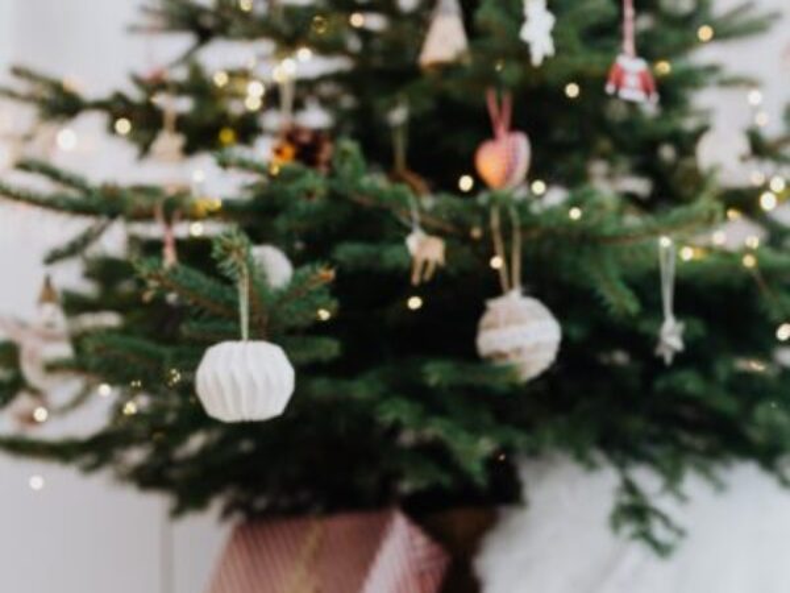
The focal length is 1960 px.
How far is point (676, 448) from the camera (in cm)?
192.4
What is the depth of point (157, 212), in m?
1.861
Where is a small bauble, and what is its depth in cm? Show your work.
Pixel: (245, 381)
Opposite edges: (196, 384), (294, 378)
Apparent size = sqrt((294 - 196)^2 + (384 - 378)^2) = 98 px
Physical size ≈ 7.9 cm
Distance = focal length * physical size / apparent size = 1960 * 7.9 / 98 = 158.0 cm
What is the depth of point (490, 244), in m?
1.810
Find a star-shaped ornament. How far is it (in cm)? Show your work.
Pixel: (670, 340)
Opposite edges: (666, 364), (674, 318)
Apparent size = sqrt((674 - 666)^2 + (364 - 318)^2) = 47 px
Physical size ≈ 4.4 cm
Distance = focal length * physical size / apparent size = 1960 * 4.4 / 47 = 183.5 cm
